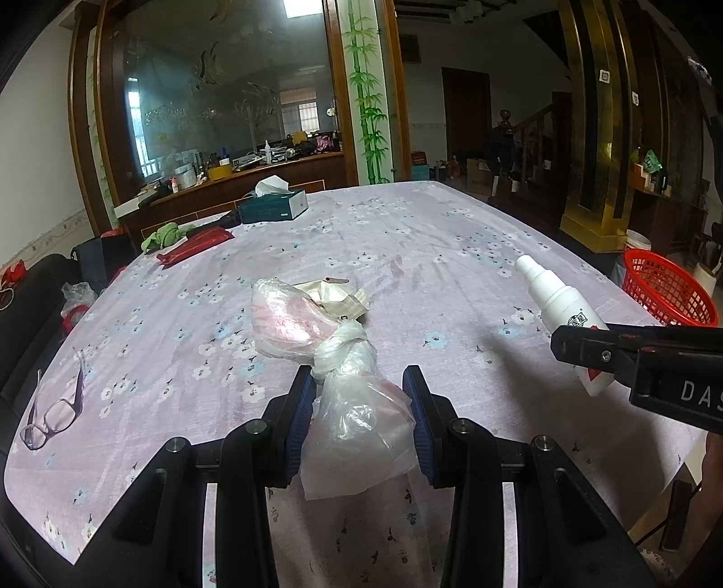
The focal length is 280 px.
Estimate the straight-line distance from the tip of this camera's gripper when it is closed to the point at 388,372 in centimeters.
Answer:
8.9

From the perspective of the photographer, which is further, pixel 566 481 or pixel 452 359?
pixel 452 359

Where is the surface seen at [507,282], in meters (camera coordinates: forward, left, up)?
(0.297, -0.175, 0.022)

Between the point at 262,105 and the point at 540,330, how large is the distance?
1372 mm

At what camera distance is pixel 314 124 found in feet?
3.570

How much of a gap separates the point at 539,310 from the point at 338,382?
9.69 inches

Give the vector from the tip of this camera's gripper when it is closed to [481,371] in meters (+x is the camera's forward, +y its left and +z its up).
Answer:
(0.070, -0.096, -0.021)

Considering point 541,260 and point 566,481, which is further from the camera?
point 541,260

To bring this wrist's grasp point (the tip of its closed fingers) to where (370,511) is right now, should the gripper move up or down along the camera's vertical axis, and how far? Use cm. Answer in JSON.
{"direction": "down", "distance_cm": 8.2}

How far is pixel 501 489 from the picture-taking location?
0.159 ft

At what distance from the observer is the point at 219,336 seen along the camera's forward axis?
0.891ft

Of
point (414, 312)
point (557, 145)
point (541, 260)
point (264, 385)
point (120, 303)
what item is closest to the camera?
point (264, 385)

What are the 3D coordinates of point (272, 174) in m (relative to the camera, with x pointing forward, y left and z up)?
(1.046, 0.368, 0.533)

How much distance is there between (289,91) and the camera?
0.987 metres

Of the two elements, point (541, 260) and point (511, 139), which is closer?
point (541, 260)

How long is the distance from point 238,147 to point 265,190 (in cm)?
75.6

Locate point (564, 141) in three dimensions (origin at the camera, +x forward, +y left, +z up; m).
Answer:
(2.188, -2.393, 1.869)

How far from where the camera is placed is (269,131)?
1078 millimetres

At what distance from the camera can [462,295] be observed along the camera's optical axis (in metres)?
0.288

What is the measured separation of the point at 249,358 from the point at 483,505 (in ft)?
0.774

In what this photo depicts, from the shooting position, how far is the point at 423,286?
0.310m

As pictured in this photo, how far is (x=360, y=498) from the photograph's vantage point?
13.0 centimetres

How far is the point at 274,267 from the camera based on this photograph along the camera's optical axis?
1.291 feet

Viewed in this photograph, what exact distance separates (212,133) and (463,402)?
145.6 cm

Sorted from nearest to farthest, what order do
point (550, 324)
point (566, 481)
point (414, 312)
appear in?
point (566, 481), point (550, 324), point (414, 312)

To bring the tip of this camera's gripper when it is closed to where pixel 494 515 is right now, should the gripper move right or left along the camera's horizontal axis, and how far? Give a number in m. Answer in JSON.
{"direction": "right", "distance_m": 0.029}

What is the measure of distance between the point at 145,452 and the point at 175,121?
1.498 m
